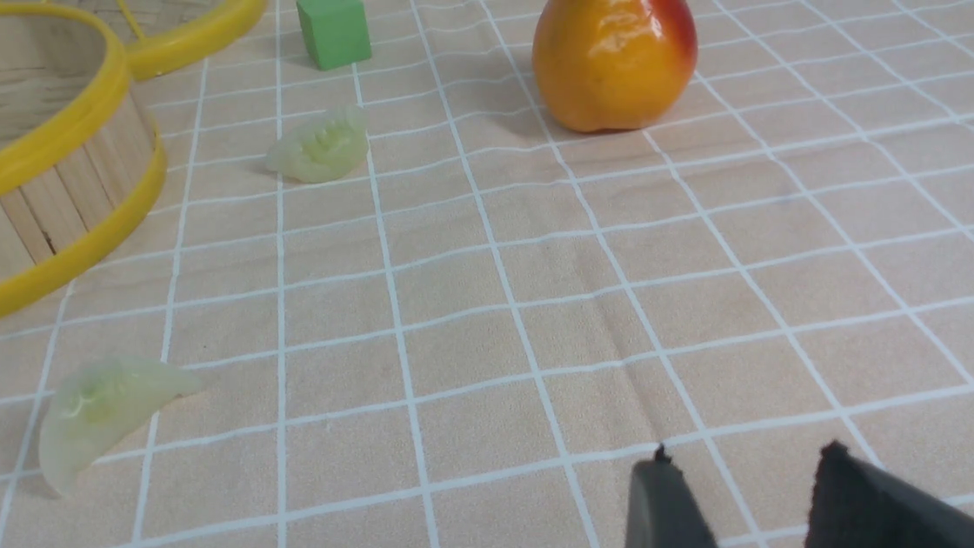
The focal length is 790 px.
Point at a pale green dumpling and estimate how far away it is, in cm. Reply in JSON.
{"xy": [318, 150], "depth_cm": 40.1}
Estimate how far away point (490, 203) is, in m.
0.378
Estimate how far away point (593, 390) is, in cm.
28.7
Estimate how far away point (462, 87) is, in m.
0.467
